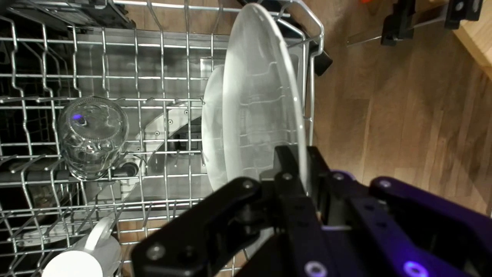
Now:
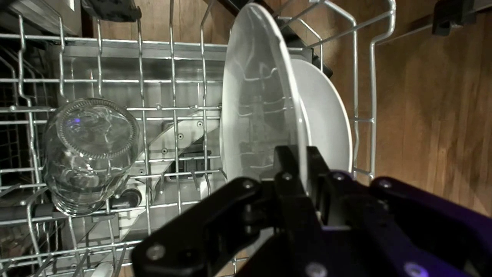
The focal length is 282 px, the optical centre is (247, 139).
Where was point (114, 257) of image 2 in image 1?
[115, 213]
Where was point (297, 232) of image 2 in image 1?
on the gripper
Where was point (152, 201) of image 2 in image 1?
[146, 172]
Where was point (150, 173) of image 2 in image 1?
[145, 150]
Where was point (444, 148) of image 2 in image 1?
[445, 137]
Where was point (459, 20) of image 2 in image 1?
[397, 35]
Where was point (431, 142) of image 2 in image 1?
[431, 131]
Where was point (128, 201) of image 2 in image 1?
[126, 171]
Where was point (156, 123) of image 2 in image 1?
[149, 110]
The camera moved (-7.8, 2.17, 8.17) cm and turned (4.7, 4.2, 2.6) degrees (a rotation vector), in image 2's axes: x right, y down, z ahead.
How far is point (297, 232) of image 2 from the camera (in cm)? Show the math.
In image 1: it moves with the camera, so can't triangulate
Estimated depth ≈ 8.5 cm
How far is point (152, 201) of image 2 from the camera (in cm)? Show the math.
In image 1: (146, 172)
Lens distortion: small
Without the rotation = (146, 172) rotated by (-4.7, -4.2, -2.6) degrees = (123, 202)
Shift in x = 123 − 152 = -29 px
Pixels from centre = 123 − 247 = -124 px
Depth = (focal length × move right − pixels from centre × move ahead) / shift = (282 × (-7.8) − (-124) × 8.17) / (-29) = (-2199.6 − (-1013.08)) / (-29) = -1186.52 / (-29) = 40.9 cm
